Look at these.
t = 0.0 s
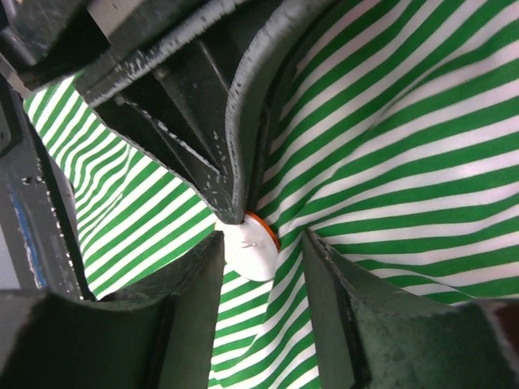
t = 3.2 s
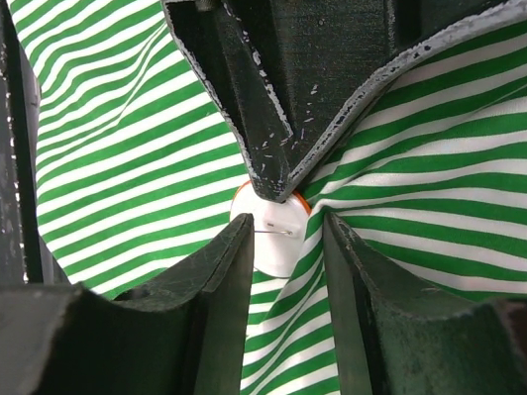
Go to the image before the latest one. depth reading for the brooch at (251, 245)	0.158 m.
